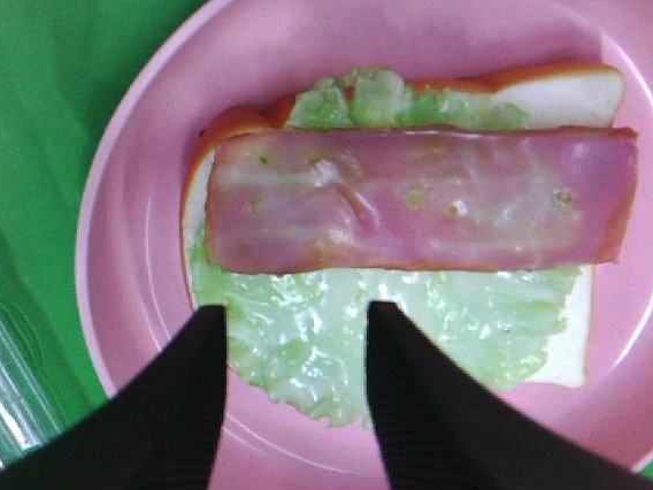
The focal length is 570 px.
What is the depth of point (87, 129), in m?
0.182
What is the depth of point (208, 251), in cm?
16.6
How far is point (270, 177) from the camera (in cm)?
15.5
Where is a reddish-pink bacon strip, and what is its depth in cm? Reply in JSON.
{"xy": [437, 197], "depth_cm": 15.9}
